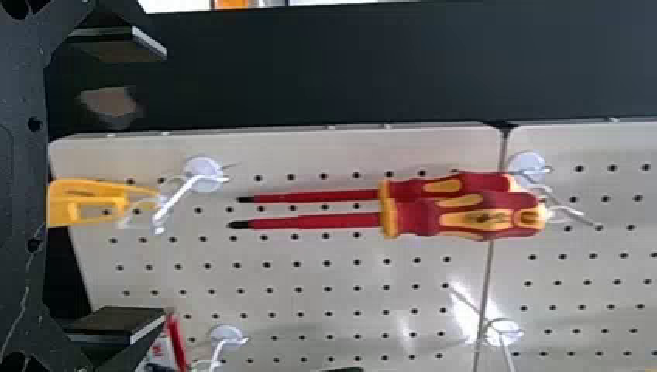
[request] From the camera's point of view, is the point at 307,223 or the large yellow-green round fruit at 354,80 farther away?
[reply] I can't answer that: there isn't a large yellow-green round fruit in the photo.
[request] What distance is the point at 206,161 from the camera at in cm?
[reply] 29.2 centimetres
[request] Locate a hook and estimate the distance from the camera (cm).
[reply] 535,171, 29.4 centimetres
